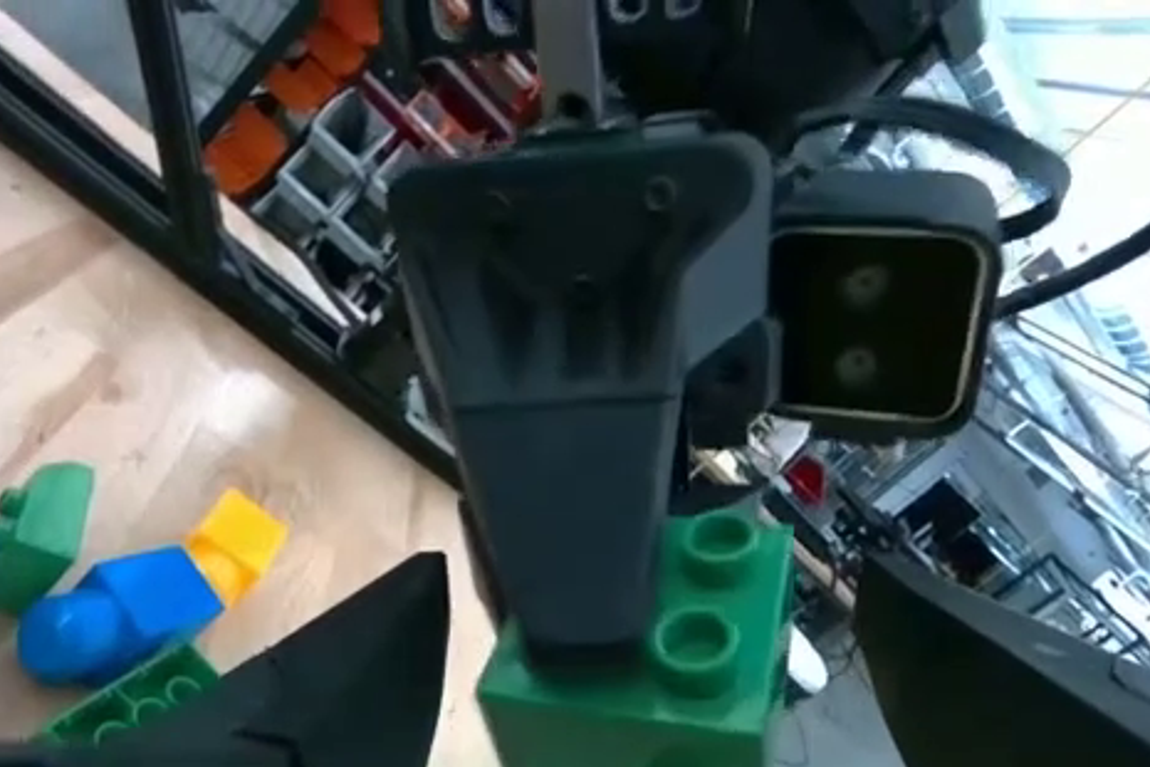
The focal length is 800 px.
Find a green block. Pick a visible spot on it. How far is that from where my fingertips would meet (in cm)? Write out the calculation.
Where the fingertips would meet: pixel (659, 586), depth ≈ 10.9 cm
Green block: pixel (35, 530), depth ≈ 25.1 cm
Ahead = object depth - fingertip depth = 25.1 - 10.9 = 14.2 cm
Right of the fingertips ≈ -18.3 cm
Down from the fingertips ≈ 0.7 cm
Distance = √(ahead² + right² + down²) = √(14.2² + (-18.3)² + 0.7²) = 23.2 cm
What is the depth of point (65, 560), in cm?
25.3
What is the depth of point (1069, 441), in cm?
470.3
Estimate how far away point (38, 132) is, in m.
0.46
